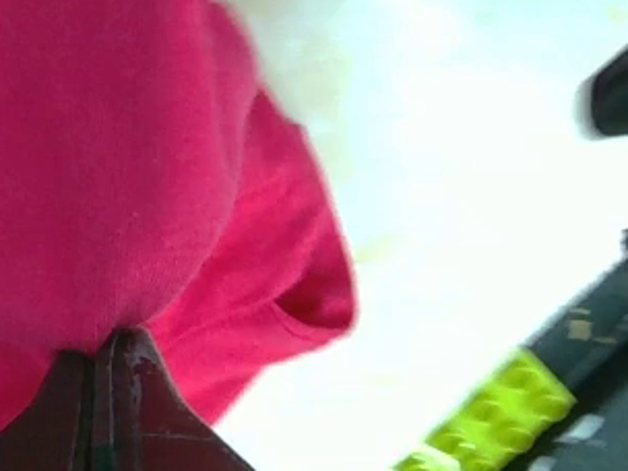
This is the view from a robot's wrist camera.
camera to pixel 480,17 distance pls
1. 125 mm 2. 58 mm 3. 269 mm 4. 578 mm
3
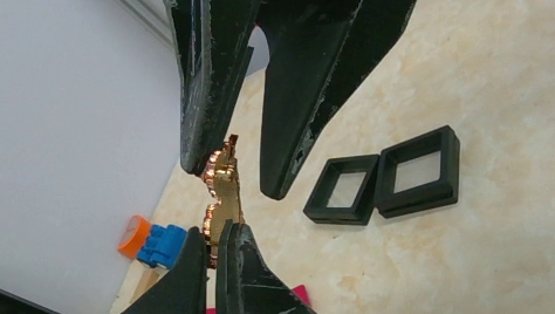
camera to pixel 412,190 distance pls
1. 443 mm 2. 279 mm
1
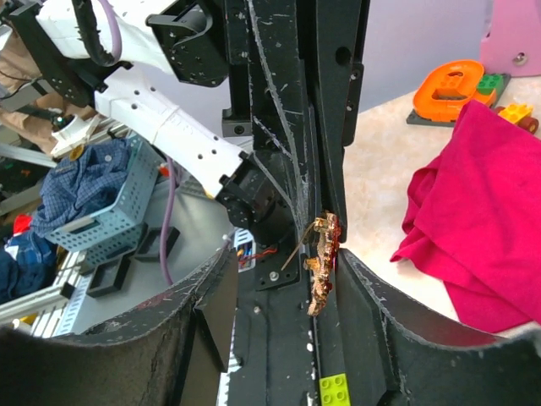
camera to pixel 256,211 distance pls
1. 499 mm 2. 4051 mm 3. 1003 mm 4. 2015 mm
1
